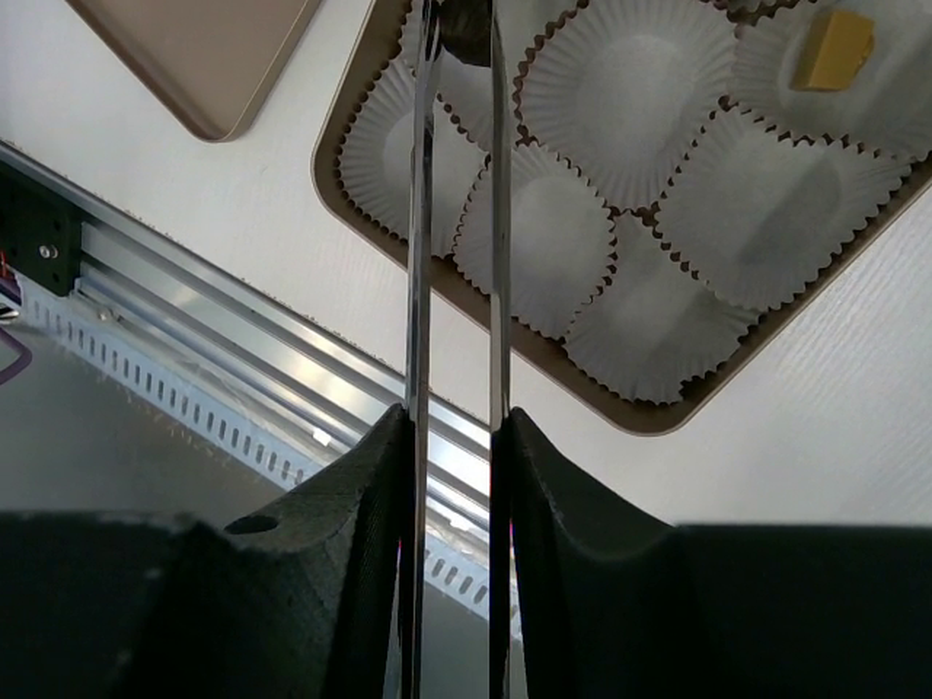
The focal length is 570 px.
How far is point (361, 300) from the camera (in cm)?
31.9
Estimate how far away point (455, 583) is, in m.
0.367
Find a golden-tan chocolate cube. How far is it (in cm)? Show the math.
Pixel: (833, 51)
Edge pixels: (804, 44), (863, 65)
Size in pixels = √((863 - 804)² + (65 - 44)²) = 63 px
Real size ≈ 2.0 cm
Distance from the camera = focal length × real size / size in pixels = 570 × 2.0 / 63 = 18.1 cm
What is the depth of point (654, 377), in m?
0.240
